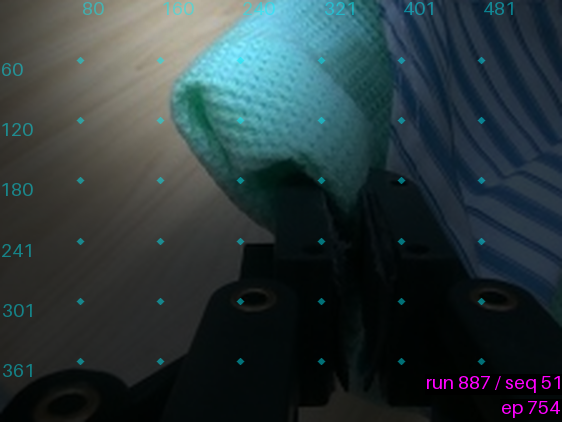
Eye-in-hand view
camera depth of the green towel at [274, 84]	0.097 m
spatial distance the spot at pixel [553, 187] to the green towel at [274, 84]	0.082 m
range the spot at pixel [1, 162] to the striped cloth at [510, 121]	0.258 m
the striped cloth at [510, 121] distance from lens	0.146 m
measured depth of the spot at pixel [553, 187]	0.136 m
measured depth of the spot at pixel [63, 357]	0.226 m
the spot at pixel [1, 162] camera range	0.295 m
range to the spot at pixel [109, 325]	0.235 m
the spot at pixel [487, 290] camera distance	0.073 m
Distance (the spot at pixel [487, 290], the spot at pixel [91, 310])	0.202 m
